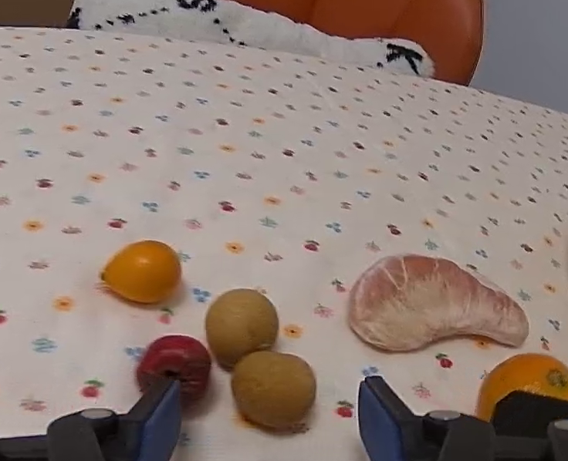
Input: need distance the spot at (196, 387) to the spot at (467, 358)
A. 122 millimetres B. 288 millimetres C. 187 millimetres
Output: A
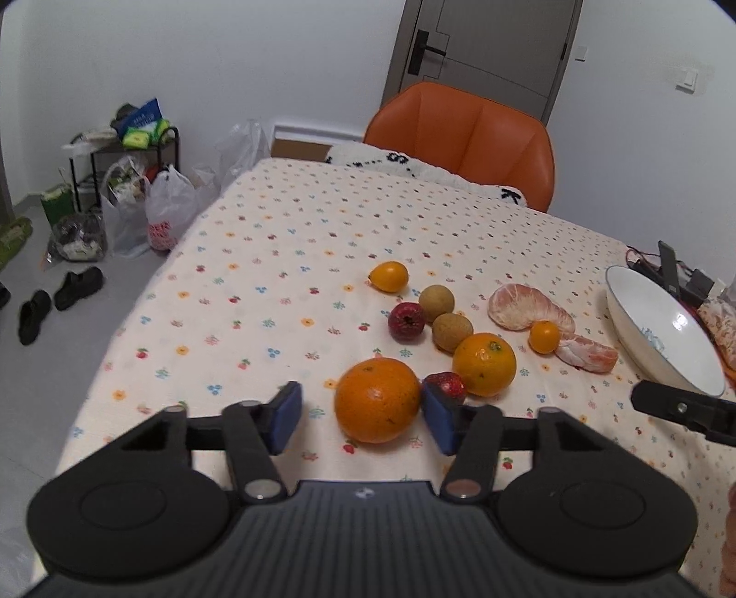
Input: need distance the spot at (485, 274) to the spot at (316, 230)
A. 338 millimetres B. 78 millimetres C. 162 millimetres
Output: C
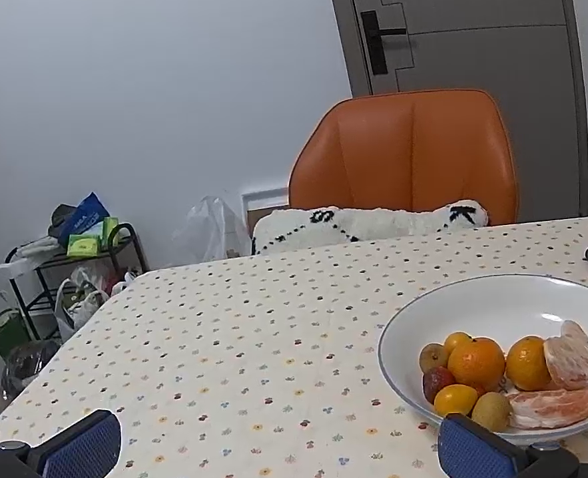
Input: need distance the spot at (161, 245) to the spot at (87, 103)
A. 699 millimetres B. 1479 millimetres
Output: A
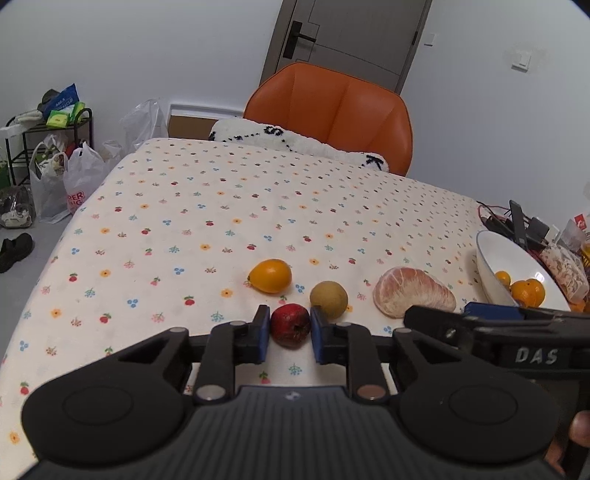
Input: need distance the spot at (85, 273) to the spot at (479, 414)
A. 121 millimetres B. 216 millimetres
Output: B
